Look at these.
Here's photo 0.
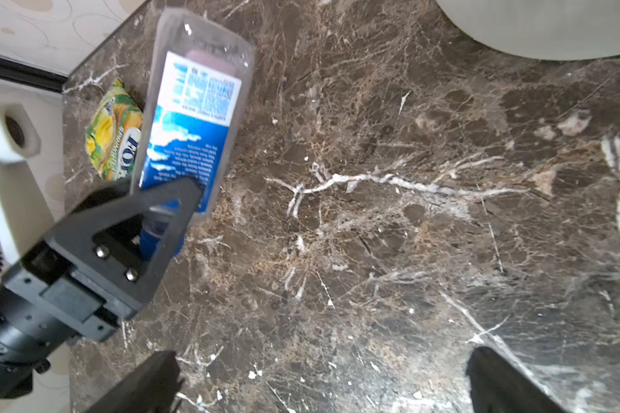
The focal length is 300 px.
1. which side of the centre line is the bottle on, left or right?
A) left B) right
A) left
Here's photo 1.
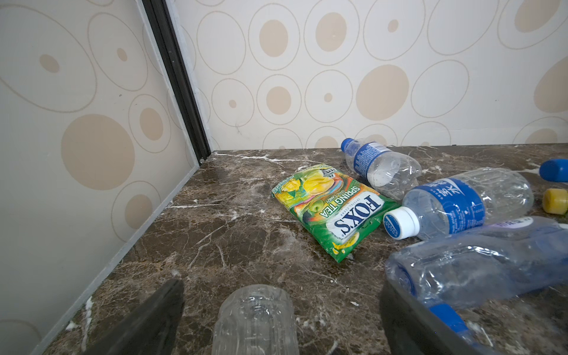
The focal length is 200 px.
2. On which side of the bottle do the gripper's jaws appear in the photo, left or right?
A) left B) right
A) left
